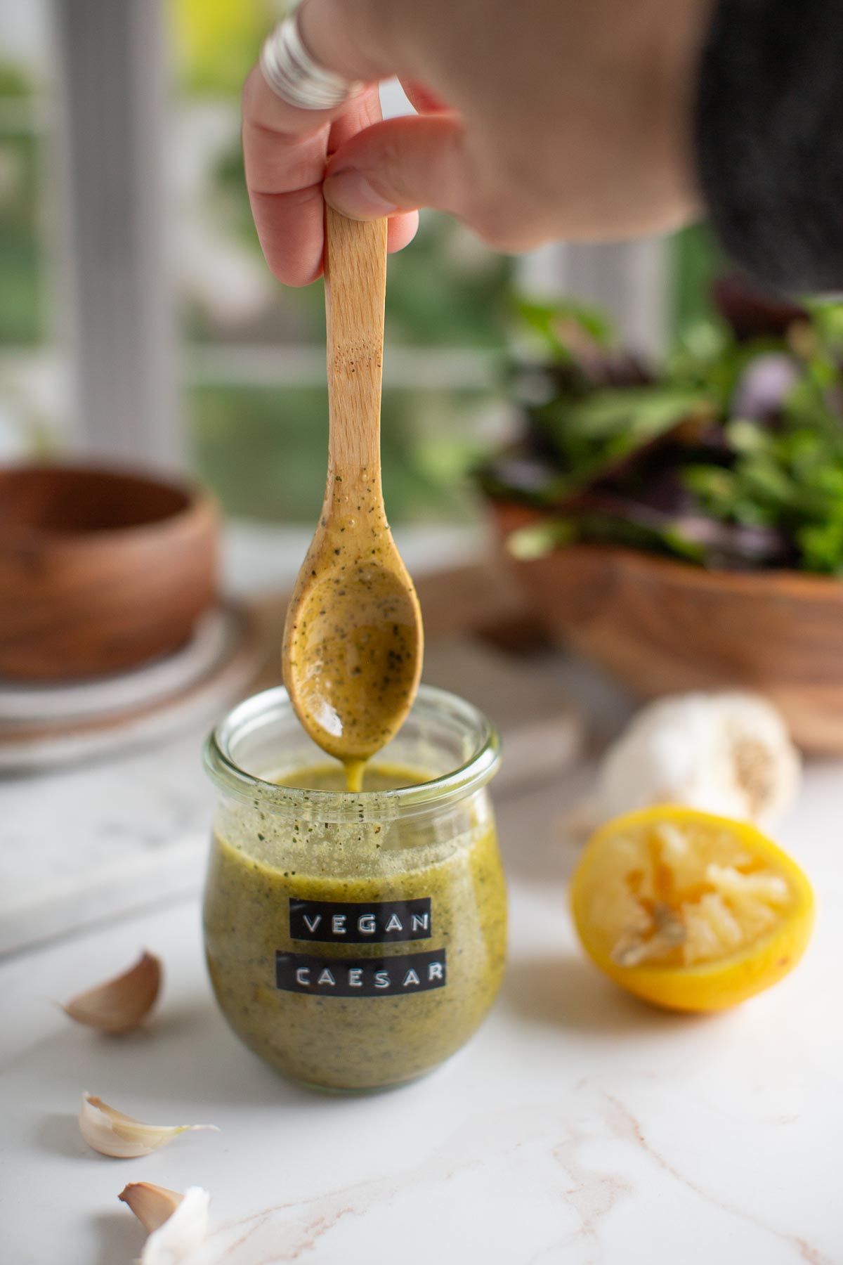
End to end, the jar rim at (x=352, y=800) spans about 0.07 m.
A straight line from the spoon handle at (x=355, y=341) to the jar rim at (x=352, y=800) would be 0.10 m long.
The estimated depth of the wooden spoon at (x=354, y=537) from the camera is 0.42 m.
The glass jar at (x=353, y=894) is roughly 0.07 m across.
Side to side, the width of the lemon half at (x=690, y=907) is about 0.06 m.
